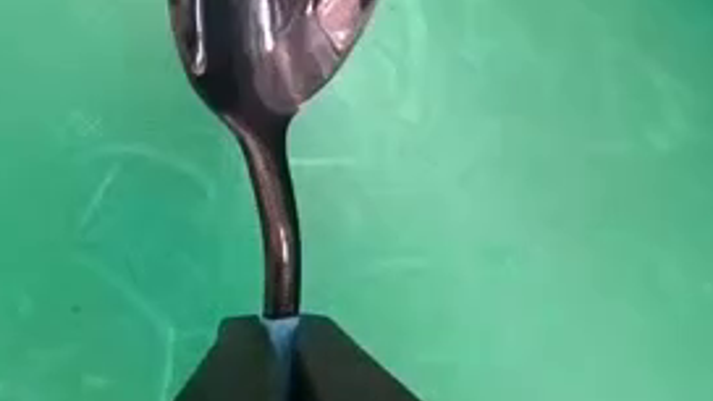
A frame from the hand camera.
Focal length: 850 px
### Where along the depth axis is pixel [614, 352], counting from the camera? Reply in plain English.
That's 19.8 cm.

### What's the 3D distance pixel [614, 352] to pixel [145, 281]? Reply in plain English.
Somewhere around 10.3 cm.

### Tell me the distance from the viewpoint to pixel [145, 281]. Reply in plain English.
Its depth is about 17.9 cm.

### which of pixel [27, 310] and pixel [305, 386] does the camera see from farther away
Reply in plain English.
Pixel [27, 310], it's more distant.

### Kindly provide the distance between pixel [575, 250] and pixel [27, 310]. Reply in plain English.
Around 11.9 cm, point to point.

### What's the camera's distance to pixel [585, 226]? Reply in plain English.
19.6 cm, roughly.

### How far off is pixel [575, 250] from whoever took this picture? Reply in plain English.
Pixel [575, 250] sits about 19.6 cm away.

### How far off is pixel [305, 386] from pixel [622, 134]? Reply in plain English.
Best guess: 13.2 cm.

